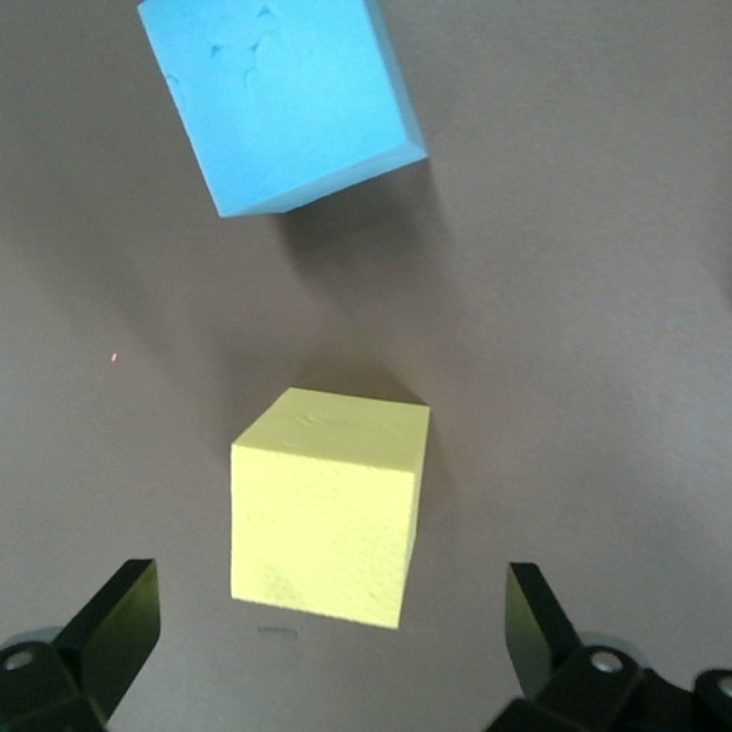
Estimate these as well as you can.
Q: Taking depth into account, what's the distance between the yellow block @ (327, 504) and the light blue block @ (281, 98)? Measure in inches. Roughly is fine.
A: 5 inches
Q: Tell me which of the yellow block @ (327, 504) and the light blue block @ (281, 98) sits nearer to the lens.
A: the light blue block
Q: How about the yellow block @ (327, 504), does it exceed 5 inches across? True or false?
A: false
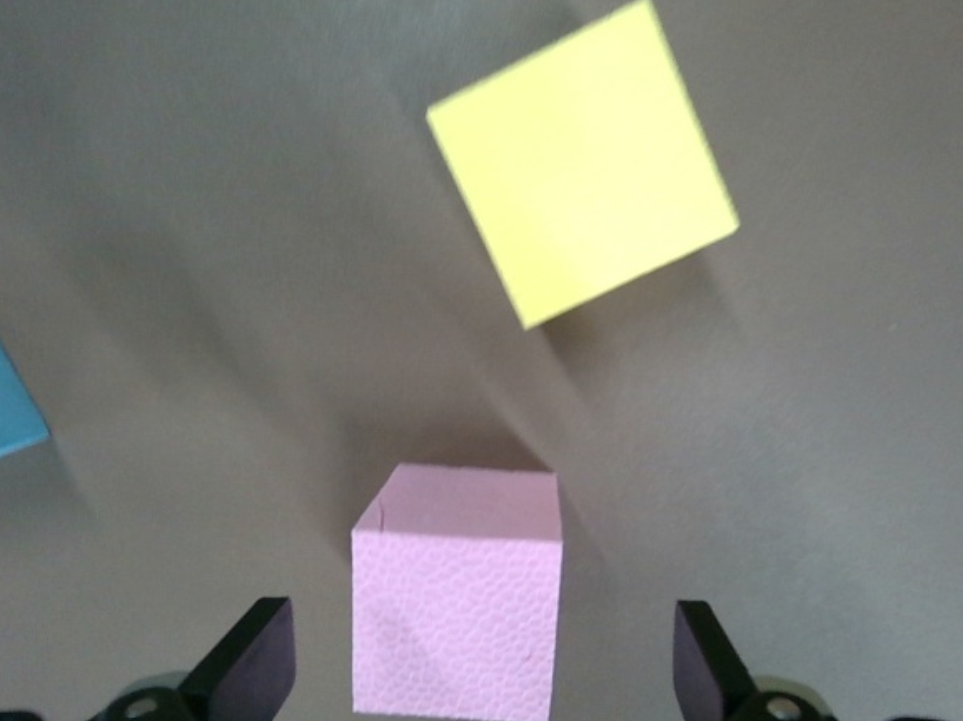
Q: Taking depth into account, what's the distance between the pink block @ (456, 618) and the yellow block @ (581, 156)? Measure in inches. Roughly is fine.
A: 5 inches
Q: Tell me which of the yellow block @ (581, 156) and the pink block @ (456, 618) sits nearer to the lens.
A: the yellow block
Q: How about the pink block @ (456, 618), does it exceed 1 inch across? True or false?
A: true
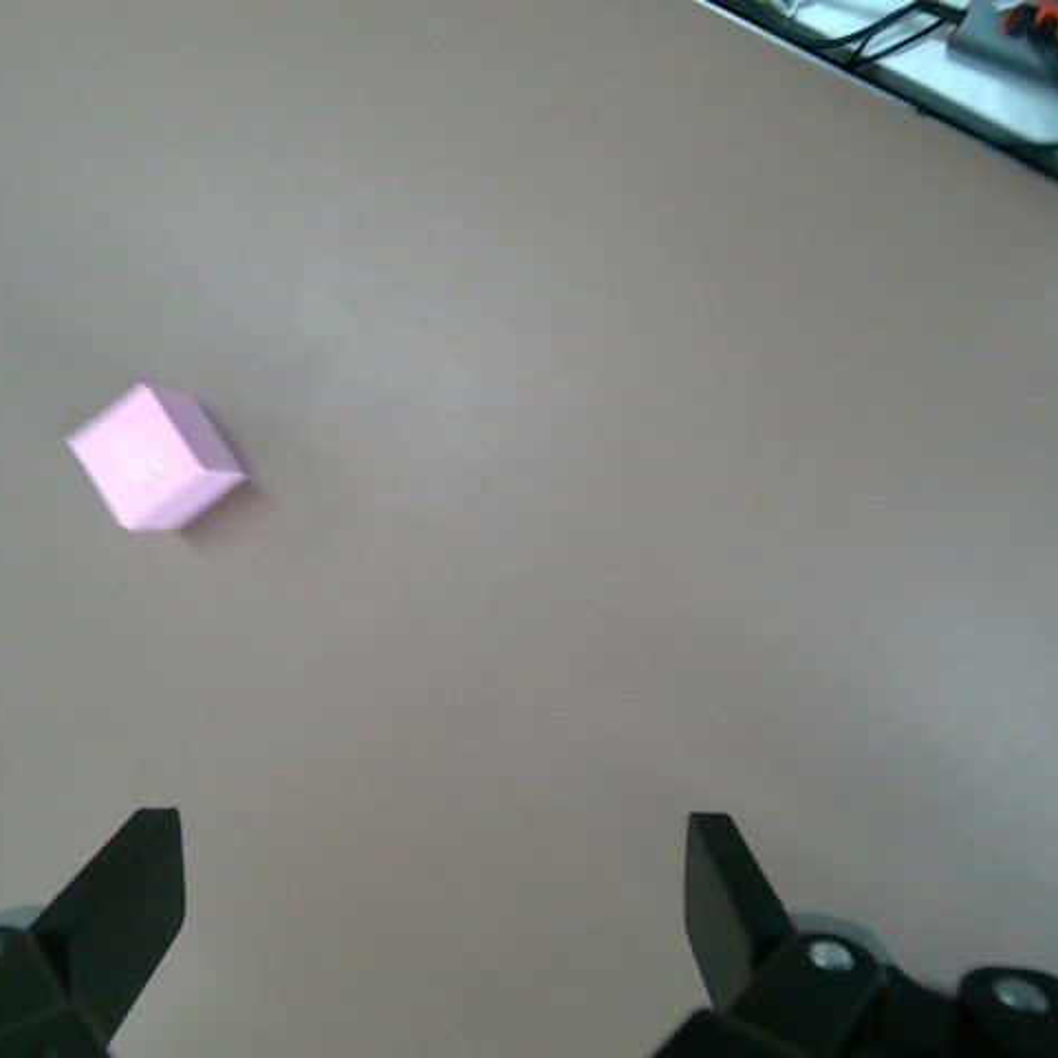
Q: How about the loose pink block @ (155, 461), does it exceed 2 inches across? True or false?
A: true
